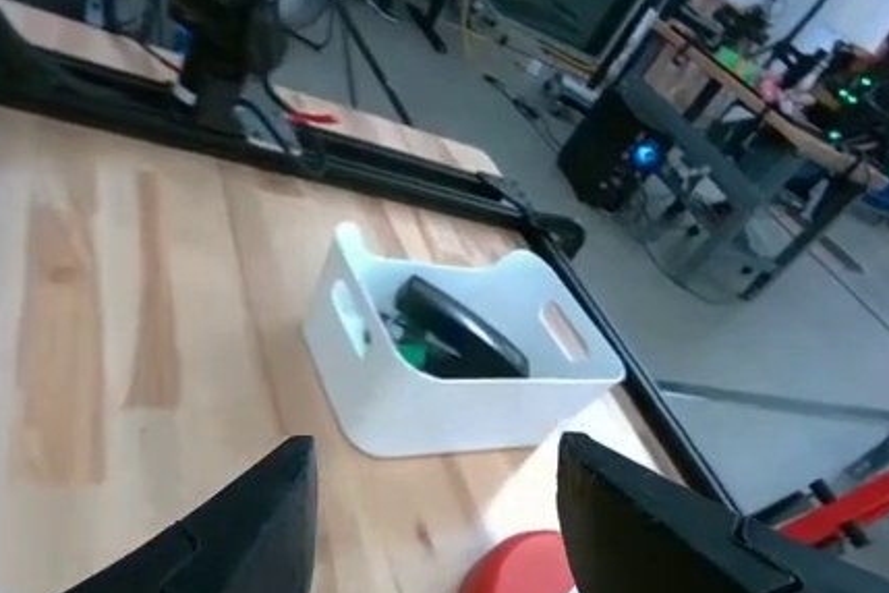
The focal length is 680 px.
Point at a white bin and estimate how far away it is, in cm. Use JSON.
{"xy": [413, 413], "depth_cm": 39.1}
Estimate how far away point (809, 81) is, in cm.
318.7
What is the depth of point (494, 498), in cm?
44.4
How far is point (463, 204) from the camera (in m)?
0.71
